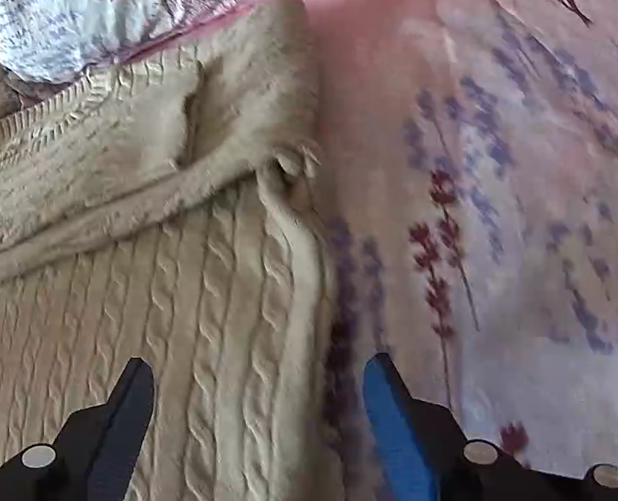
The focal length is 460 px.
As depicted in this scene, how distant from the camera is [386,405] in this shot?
9.8cm

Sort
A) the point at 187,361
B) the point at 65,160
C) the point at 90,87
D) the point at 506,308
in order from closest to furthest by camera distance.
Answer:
1. the point at 506,308
2. the point at 187,361
3. the point at 65,160
4. the point at 90,87

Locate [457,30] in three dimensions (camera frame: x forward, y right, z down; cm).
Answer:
(22.6, 8.5, -12.0)

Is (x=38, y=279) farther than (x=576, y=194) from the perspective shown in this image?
Yes

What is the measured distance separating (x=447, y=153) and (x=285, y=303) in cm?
9.1

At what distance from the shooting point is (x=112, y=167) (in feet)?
0.77

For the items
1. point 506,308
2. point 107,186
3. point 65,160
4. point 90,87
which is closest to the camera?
point 506,308

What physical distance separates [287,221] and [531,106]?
120 millimetres

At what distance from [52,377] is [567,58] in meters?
0.29

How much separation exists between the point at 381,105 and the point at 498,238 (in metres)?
0.09

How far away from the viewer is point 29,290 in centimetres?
22.4

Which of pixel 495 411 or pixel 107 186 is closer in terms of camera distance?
pixel 495 411

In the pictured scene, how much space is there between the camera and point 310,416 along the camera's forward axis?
0.13 meters

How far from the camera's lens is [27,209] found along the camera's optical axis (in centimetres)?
24.4

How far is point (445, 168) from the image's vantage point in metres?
0.18

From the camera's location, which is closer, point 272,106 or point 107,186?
point 272,106

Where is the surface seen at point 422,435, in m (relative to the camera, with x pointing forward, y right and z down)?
(0.083, 0.023, 0.036)

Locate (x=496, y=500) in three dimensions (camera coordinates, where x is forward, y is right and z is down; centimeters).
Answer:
(6.4, 3.2, 4.1)

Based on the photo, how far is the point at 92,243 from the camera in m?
0.21

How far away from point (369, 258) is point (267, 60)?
0.400 feet

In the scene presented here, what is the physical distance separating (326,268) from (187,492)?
0.297 ft

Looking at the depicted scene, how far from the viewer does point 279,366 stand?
144 mm

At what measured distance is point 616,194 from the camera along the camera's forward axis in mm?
143
